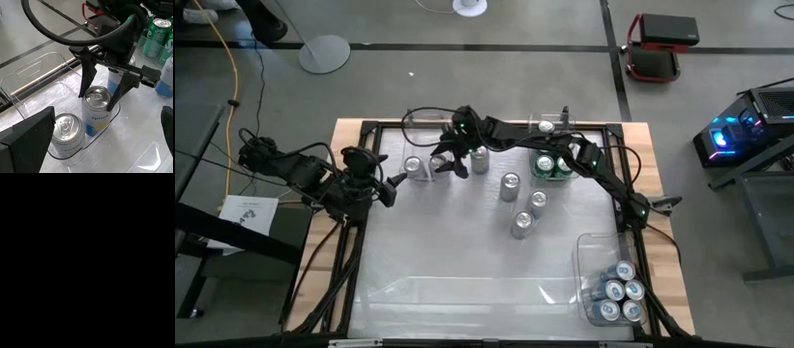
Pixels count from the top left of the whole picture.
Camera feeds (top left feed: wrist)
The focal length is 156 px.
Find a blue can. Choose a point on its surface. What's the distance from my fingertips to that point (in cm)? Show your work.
Where the fingertips would meet: pixel (108, 115), depth ≈ 11.0 cm
Blue can: pixel (96, 111), depth ≈ 29.4 cm
Ahead = object depth − fingertip depth = 29.4 − 11.0 = 18.4 cm
Right of the fingertips ≈ -0.6 cm
Down from the fingertips ≈ 2.6 cm
Straight-line distance = √(ahead² + right² + down²) = √(18.4² + (-0.6)² + 2.6²) = 18.6 cm
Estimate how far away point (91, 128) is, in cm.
32.9
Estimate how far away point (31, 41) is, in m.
2.150
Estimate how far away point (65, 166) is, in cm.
35.7
